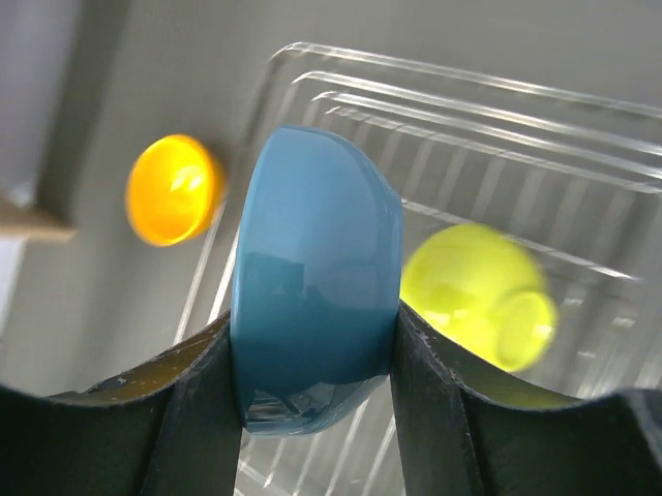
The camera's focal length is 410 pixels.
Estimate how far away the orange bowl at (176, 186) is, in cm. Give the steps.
Physical span ≈ 11.9 cm
Edge pixels: (151, 243), (196, 139)
Span in pixels = √((196 − 151)² + (243 − 139)²) = 113 px
Distance = focal length × physical span ÷ span in pixels = 410 × 11.9 ÷ 113 = 43.2 cm
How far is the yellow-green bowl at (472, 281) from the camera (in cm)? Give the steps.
Physical span ≈ 10.1 cm
Edge pixels: (417, 250), (552, 334)
Span in pixels = √((552 − 417)² + (334 − 250)²) = 159 px
Distance = focal length × physical span ÷ span in pixels = 410 × 10.1 ÷ 159 = 26.0 cm
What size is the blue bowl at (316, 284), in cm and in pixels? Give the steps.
Physical span ≈ 9.3 cm
Edge pixels: (303, 433), (328, 132)
Span in pixels = √((328 − 303)² + (433 − 132)²) = 302 px
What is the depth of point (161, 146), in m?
0.428
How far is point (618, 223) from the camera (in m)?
0.306
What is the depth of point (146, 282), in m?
0.506
